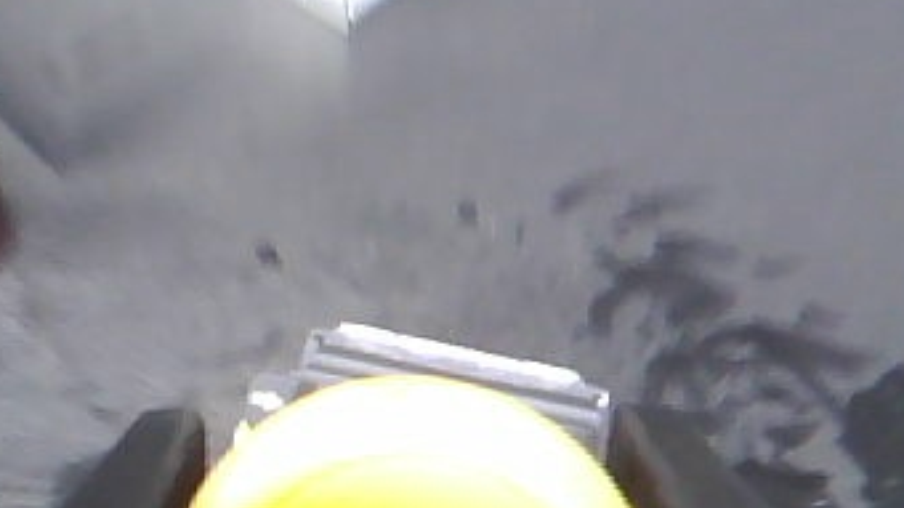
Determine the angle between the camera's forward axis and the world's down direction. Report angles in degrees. ~37°
